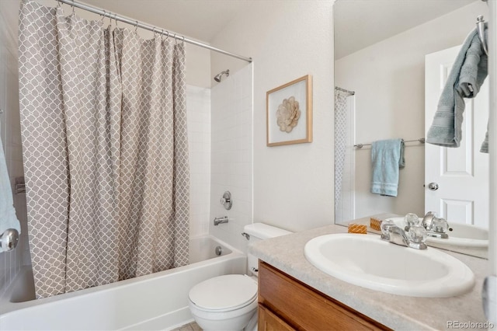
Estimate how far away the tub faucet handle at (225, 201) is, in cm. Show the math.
Edges: (224, 191), (228, 210)
Physical size ≈ 17.3 cm
Size in pixels = √((228 - 224)² + (210 - 191)²) = 19 px
Focal length ≈ 230 px
Depth = focal length · physical size / size in pixels = 230 · 17.3 / 19 = 209.4 cm
